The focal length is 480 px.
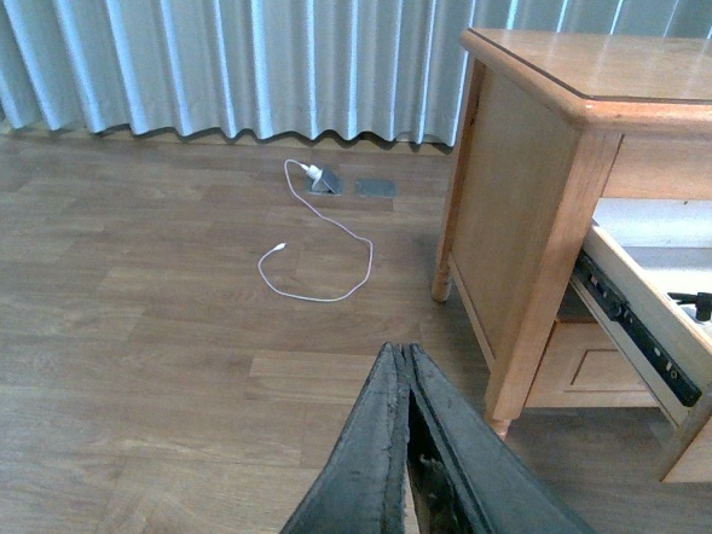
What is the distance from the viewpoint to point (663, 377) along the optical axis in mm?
378

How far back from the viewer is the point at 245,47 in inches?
62.39

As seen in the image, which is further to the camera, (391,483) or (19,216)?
(19,216)

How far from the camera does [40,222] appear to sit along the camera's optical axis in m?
1.256

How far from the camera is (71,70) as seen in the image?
62.94 inches

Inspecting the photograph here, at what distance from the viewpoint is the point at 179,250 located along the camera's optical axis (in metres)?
1.162

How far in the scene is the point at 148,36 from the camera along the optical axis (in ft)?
5.157

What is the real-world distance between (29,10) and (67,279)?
1069 millimetres

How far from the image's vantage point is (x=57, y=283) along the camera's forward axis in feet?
3.393

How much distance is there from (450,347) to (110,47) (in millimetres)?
1505

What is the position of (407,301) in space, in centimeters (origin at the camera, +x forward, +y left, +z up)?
(102.3, -10.9, -7.3)

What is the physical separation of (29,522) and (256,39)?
143.1 cm

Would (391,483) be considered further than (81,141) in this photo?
No

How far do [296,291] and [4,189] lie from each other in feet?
3.468

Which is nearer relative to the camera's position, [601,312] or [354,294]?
[601,312]

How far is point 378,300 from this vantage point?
1024 mm

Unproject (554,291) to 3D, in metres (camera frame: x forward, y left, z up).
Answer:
(0.523, -0.214, -0.027)

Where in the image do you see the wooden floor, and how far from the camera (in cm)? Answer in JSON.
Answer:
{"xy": [119, 335], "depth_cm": 90.0}
